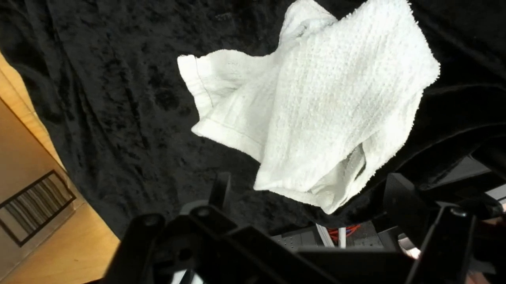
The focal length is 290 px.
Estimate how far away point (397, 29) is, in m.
0.199
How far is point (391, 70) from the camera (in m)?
0.205
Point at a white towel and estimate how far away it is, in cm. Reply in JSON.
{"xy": [310, 105], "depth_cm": 21.0}
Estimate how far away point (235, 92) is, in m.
0.226
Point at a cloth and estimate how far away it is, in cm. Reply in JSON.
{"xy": [92, 50], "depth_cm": 26.0}
